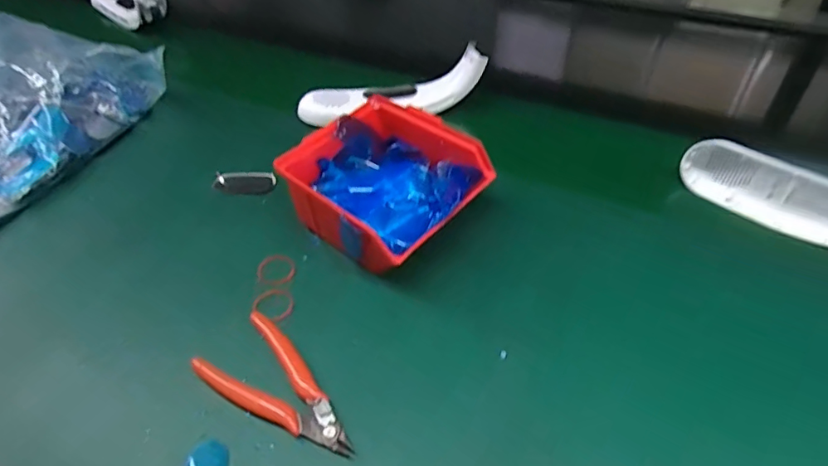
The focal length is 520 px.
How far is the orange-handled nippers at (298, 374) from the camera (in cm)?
33.8
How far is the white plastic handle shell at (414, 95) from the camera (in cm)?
54.1
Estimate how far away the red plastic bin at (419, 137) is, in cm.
42.9
